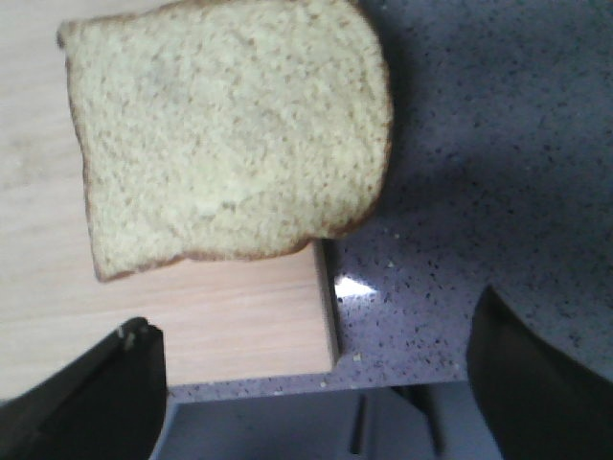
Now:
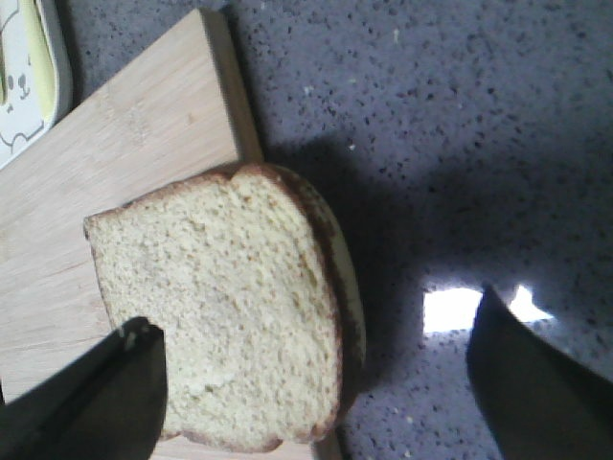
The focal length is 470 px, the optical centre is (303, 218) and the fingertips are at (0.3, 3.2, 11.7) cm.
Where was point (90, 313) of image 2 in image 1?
[10, 156]
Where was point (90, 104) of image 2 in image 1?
out of view
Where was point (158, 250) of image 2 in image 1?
[181, 63]
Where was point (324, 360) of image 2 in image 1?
[371, 162]
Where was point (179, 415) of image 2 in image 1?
[181, 237]
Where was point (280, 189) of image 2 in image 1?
[355, 10]
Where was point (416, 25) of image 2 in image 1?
out of view
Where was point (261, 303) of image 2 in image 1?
[312, 115]
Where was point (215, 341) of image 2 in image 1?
[247, 155]
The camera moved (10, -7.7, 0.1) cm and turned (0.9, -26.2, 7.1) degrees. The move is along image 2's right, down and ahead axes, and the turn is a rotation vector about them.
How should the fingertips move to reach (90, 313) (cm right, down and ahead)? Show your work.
Same point in image 1: (10, 156)
Lens distortion: small
Corrected for the turn = (10, 156) rotated by (-0.9, 26.2, -7.1) degrees = (252, 191)
Parallax in x = 252 - 90 = 162 px
Pixels from centre = 252 - 303 = -51 px
Depth = (focal length * move right - pixels from centre * move ahead) / parallax = (470 * 10 - (-51) * 0.1) / 162 = (4700 - (-5.1)) / 162 = 4705.1 / 162 = 29.0 cm
Right of the camera: about -13.0 cm
Down from the camera: about 5.8 cm
Offset = (right, down, depth) - fingertips = (-13.0, 5.8, 29.0) - (0.3, 3.2, 11.7) = (-13.3, 2.6, 17.3) cm
Between the fingers? no
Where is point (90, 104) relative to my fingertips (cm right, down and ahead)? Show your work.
Same point in image 1: out of view, so can't triangulate
Depth: about 26.3 cm
Right of the camera = (x - centre x) * depth / focal length = (90 - 303) * 26.3 / 470 = -11.9 cm
Down from the camera = (y - centre y) * depth / focal length = (104 - 218) * 26.3 / 470 = -6.4 cm
Offset = (right, down, depth) - fingertips = (-11.9, -6.4, 26.3) - (0.3, 3.2, 11.7) = (-12.2, -9.6, 14.6) cm
Between the fingers? no
